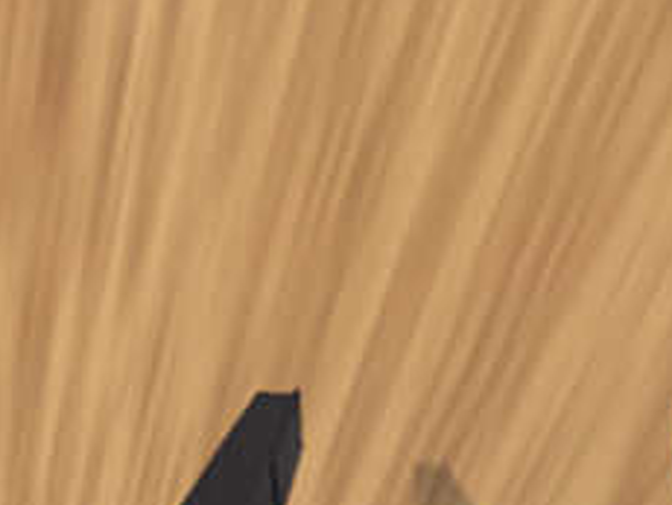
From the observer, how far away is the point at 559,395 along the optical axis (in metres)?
0.164

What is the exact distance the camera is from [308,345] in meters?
0.170

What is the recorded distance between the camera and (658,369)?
6.21 inches

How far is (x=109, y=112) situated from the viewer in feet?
0.525
